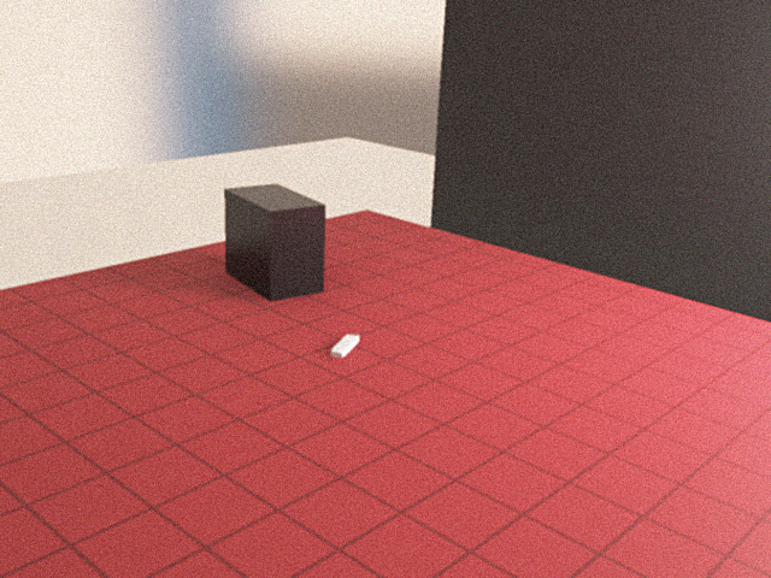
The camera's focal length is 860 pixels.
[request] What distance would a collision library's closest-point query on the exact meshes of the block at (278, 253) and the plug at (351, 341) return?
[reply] 111 millimetres
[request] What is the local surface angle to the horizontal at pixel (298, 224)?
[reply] 90°
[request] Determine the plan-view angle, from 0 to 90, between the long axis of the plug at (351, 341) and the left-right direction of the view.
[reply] 72°
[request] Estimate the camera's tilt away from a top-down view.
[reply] 70°
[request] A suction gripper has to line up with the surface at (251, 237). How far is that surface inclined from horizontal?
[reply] 90°
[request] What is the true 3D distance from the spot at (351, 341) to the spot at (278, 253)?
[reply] 136 millimetres
